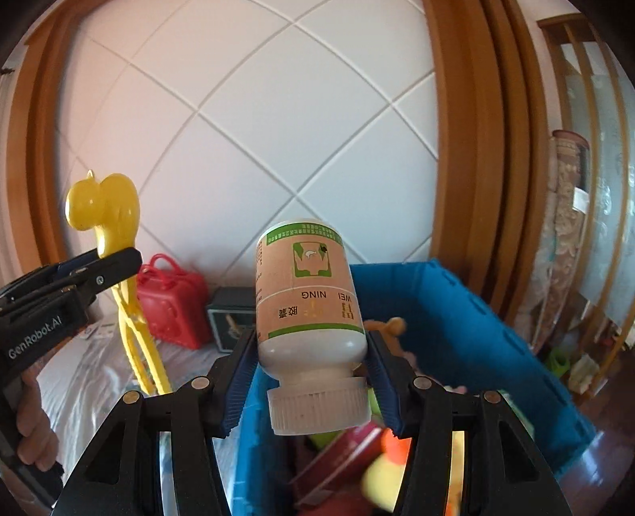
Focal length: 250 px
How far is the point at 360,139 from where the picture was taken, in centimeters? The camera is 66.7 cm from the point at 360,139.
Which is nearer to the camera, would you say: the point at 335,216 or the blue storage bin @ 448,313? The blue storage bin @ 448,313 is in front.
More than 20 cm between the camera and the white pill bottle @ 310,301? No.
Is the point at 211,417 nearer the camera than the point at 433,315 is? Yes.
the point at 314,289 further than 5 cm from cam Yes.
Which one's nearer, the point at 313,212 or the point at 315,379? The point at 315,379 is closer.
